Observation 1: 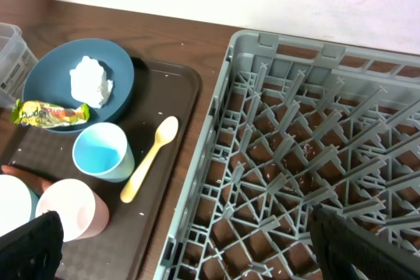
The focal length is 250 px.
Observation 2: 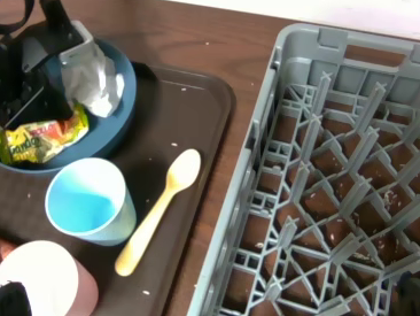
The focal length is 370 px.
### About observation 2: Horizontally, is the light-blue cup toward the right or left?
left

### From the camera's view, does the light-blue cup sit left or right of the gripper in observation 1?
left

